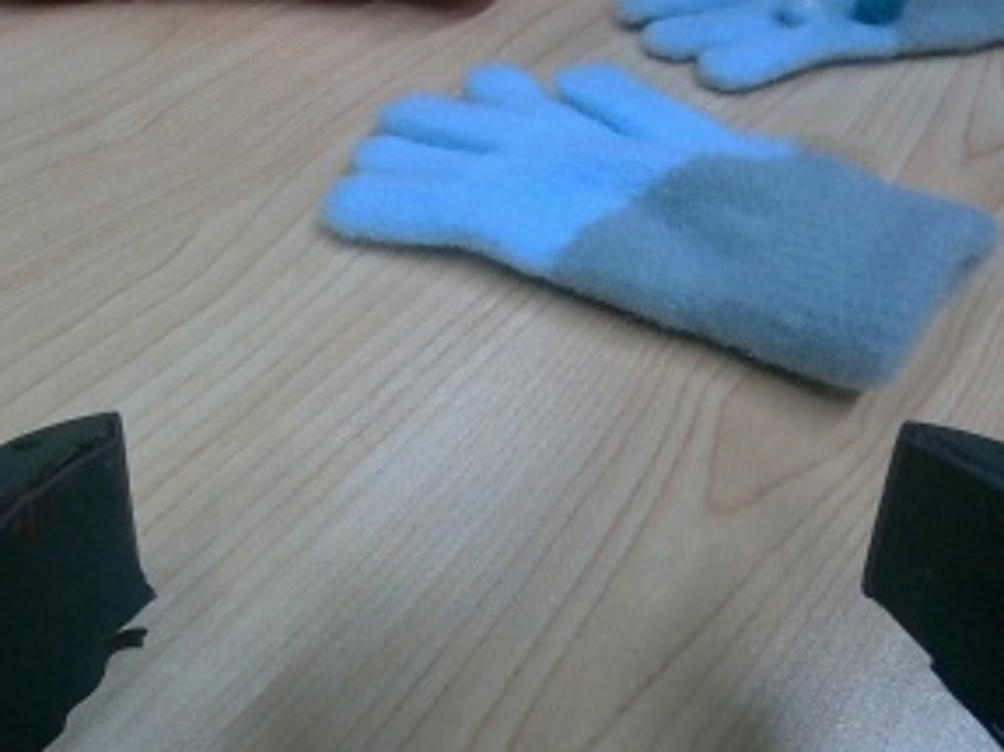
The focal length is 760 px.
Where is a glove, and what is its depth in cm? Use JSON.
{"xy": [711, 229], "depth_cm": 15.1}
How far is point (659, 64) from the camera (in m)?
0.216
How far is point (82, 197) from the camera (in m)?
0.191
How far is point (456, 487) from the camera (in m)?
0.133
